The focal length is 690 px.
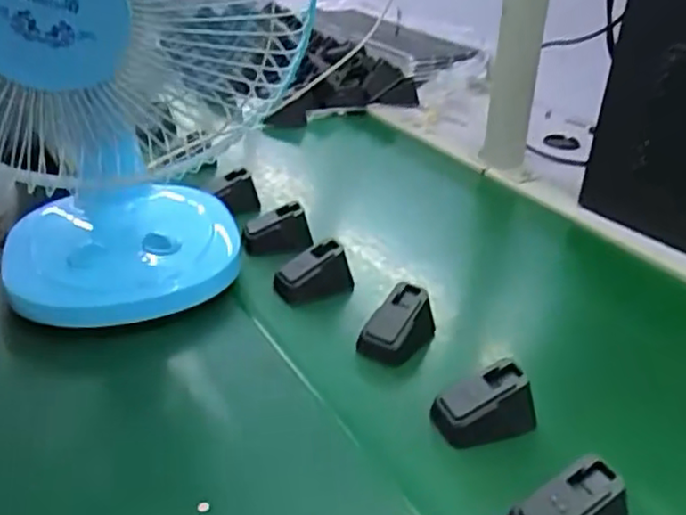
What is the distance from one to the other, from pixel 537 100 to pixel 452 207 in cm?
25.5

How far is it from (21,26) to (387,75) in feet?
2.435

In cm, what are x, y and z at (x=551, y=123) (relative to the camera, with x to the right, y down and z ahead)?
(33.3, -21.5, 109.6)

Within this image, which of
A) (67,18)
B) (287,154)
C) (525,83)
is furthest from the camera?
(287,154)

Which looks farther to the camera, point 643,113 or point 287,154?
point 287,154

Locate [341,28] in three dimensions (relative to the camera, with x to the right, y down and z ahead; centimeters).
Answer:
(-0.3, -44.2, 132.1)

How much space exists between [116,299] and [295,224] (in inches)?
8.33

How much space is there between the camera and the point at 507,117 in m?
0.893

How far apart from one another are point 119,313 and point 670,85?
0.540 m

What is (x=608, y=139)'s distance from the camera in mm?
730

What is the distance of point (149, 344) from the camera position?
1.829 ft

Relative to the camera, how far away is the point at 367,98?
3.568 ft

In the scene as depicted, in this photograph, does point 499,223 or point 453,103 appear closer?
point 499,223

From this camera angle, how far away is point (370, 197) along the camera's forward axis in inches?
40.02

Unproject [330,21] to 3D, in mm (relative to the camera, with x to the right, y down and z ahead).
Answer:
(-24, -465, 1354)

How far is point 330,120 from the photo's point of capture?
1039 millimetres

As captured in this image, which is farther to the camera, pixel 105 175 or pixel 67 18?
pixel 105 175

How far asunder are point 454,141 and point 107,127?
63.2 centimetres

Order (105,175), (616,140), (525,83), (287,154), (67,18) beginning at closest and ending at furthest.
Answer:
(67,18) < (105,175) < (616,140) < (525,83) < (287,154)

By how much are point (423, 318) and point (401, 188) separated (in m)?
0.454

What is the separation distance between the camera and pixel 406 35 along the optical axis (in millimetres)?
1383

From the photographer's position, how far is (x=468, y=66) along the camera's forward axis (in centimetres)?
114.8

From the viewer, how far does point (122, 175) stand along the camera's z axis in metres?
0.529
